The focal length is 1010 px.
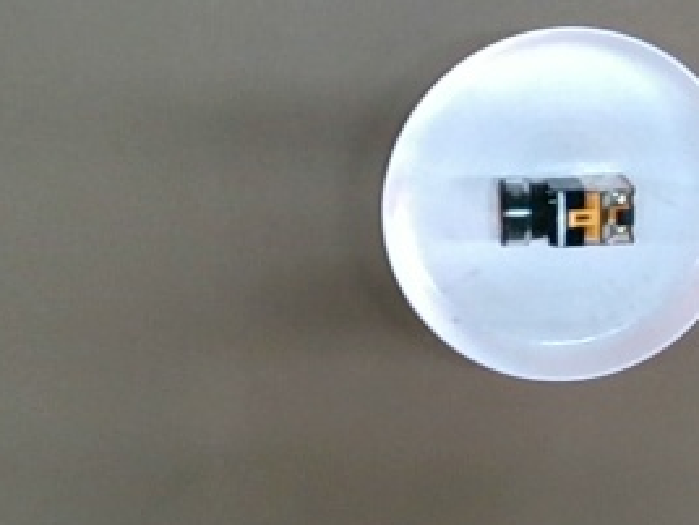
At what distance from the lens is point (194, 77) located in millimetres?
516

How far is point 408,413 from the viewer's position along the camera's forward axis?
0.560 meters

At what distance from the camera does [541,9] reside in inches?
19.55

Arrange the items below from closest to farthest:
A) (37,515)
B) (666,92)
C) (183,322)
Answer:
1. (666,92)
2. (183,322)
3. (37,515)

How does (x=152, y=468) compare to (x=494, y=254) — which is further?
(x=152, y=468)

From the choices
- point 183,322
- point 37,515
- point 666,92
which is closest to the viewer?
point 666,92

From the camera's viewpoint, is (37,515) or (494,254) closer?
(494,254)

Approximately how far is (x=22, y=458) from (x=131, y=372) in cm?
8.1

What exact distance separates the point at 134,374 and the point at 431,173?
196 millimetres

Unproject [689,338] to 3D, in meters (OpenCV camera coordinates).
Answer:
(0.186, 0.041, 0.540)

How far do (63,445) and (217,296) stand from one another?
12.3cm

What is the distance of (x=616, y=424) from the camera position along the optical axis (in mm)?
556

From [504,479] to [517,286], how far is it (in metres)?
0.115

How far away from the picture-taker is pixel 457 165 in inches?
20.27

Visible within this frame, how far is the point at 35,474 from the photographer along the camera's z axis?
1.909ft

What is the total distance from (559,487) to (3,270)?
1.065 feet

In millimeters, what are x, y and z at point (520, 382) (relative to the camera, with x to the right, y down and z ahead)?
(94, 66, 553)

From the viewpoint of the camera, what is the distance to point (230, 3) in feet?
1.656

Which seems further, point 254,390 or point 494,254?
point 254,390

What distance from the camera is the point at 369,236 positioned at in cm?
53.4

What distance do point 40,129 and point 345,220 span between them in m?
0.162

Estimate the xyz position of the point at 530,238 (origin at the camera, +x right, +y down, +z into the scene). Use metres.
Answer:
(0.091, -0.012, 0.500)

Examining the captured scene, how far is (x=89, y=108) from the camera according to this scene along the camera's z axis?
1.717 feet
